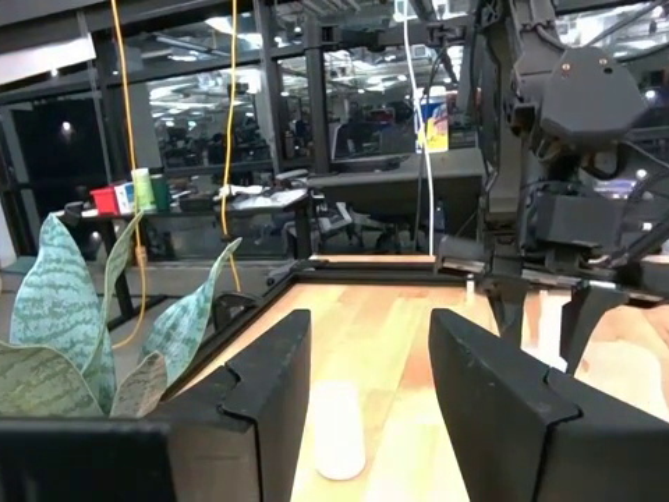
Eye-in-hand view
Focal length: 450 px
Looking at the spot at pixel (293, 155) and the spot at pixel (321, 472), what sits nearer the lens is the spot at pixel (321, 472).
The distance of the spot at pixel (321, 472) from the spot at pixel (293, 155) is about 3.20 metres.
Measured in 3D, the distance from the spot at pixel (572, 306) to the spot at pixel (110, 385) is 0.32 metres.
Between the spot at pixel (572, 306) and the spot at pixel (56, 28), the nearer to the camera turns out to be the spot at pixel (572, 306).
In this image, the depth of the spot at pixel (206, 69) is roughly 3.44 metres.
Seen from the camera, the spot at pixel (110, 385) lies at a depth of 0.22 metres.
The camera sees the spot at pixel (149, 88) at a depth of 3.54 metres.
